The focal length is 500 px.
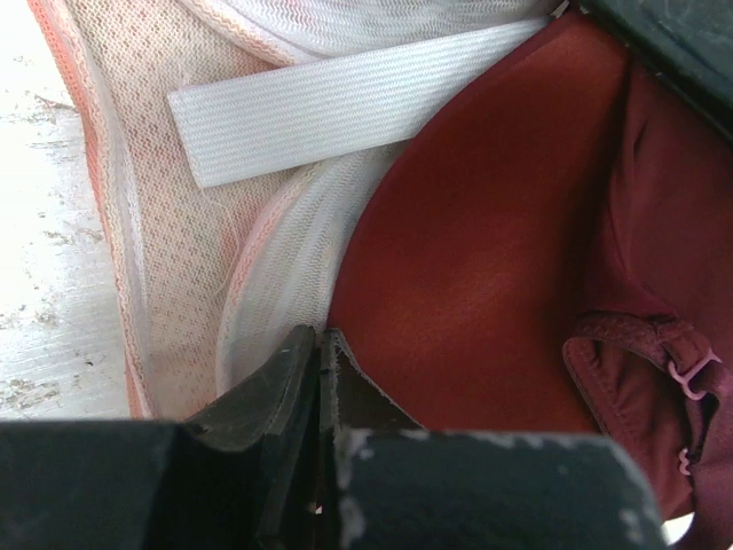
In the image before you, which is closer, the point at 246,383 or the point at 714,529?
the point at 246,383

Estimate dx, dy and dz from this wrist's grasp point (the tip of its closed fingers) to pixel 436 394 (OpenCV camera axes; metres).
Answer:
(0.036, 0.018, 0.003)

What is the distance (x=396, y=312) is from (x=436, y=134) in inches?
1.95

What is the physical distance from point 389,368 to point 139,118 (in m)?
0.093

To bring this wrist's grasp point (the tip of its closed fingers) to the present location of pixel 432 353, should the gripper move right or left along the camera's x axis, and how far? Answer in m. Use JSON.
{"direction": "right", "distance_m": 0.034}

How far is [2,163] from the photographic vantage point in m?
0.109

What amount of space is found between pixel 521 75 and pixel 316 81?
0.057 metres

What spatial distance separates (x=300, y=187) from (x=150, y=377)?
6.3cm

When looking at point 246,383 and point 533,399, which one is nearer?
point 246,383

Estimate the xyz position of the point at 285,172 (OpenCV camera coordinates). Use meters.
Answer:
(-0.020, -0.025, 0.121)

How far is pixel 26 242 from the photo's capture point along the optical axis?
116 millimetres

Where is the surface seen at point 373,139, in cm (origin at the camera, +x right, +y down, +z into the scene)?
(0.2, -3.4, 12.3)

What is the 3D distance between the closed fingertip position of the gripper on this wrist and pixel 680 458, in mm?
115

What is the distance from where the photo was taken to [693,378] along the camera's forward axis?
0.145m

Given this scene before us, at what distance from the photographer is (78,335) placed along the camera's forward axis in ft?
0.416

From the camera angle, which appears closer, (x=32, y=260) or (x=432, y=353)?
(x=32, y=260)

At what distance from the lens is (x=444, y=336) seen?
14.7 cm

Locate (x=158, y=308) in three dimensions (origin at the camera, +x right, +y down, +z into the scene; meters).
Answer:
(-0.052, 0.008, 0.121)

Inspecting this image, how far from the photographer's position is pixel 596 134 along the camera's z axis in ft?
0.469

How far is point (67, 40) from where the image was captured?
103mm

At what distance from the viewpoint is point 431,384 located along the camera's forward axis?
0.150 m

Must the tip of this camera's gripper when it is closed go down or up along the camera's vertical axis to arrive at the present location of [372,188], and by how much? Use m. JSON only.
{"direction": "up", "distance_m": 0.042}

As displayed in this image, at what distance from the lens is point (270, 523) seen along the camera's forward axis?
0.206 ft

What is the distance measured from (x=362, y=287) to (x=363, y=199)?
0.079 feet

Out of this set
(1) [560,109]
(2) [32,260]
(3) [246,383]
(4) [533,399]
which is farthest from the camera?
(4) [533,399]

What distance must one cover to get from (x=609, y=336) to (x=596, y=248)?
2.6 centimetres

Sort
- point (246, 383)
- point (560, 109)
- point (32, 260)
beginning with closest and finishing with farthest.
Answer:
point (246, 383), point (32, 260), point (560, 109)
